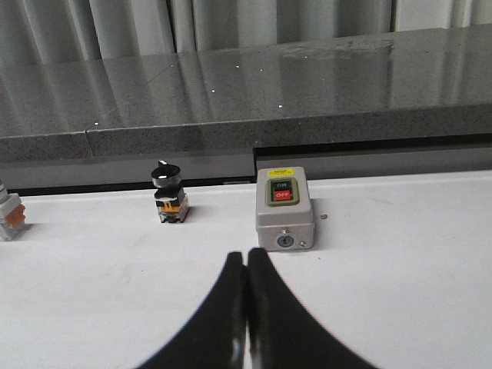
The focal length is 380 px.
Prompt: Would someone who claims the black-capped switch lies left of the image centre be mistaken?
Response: no

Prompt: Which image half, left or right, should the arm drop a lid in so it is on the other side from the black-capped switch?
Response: right

